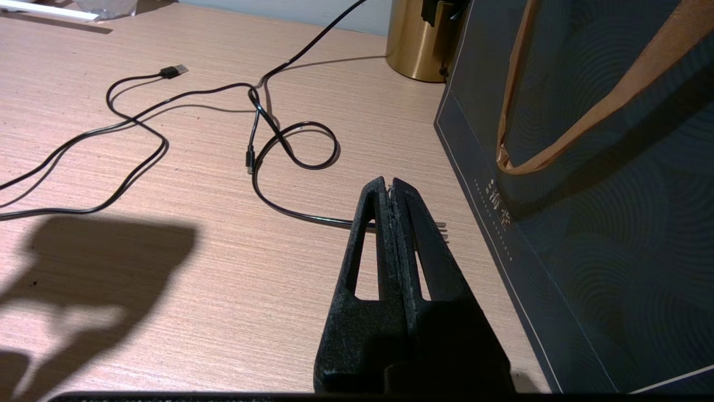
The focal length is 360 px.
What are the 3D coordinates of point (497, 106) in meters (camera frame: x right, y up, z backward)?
(0.112, 0.076, -0.286)

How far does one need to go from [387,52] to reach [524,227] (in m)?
0.339

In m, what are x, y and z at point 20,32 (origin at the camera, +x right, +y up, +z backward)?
(-0.454, 0.227, -0.480)

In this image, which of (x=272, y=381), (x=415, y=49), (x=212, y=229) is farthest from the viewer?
(x=415, y=49)

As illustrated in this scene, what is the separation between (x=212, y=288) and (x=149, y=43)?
0.394m

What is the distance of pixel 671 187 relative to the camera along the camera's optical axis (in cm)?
15.9

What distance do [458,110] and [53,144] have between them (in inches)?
16.00

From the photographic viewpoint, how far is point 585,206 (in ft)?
0.686

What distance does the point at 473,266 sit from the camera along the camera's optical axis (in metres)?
0.311

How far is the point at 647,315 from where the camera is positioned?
0.579ft

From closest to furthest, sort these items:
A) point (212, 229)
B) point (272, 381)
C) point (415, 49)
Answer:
point (272, 381)
point (212, 229)
point (415, 49)

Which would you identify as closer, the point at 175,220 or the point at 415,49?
the point at 175,220

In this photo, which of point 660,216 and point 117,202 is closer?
point 660,216

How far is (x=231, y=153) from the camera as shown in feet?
1.209

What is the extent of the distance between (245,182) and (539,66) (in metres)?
0.263

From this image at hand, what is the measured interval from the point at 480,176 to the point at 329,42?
33.4 centimetres

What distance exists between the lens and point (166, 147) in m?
0.367

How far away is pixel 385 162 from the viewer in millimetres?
380

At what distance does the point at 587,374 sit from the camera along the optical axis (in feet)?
0.718

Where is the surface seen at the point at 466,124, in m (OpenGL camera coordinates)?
(0.104, 0.074, -0.343)

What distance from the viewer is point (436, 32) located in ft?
1.442

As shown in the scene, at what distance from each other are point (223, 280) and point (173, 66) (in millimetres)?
323

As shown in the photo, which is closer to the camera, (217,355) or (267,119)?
(217,355)
